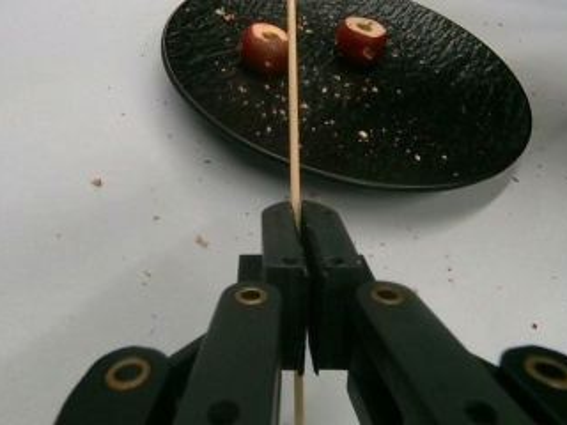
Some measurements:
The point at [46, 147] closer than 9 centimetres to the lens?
No
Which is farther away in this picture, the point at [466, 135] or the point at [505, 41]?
The point at [505, 41]
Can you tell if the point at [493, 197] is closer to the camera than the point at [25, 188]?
No
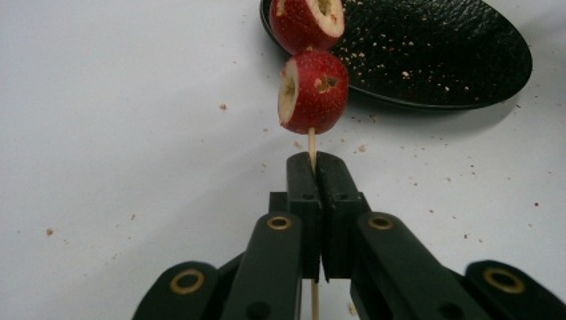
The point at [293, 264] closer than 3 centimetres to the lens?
No
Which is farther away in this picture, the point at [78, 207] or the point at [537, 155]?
The point at [537, 155]
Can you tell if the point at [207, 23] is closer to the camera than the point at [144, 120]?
No
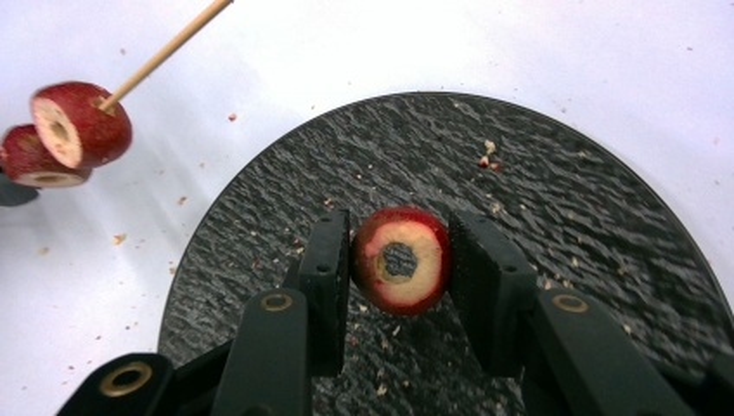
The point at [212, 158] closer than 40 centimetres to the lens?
Yes
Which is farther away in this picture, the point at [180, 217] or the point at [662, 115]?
The point at [180, 217]
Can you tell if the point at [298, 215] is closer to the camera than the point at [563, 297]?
No
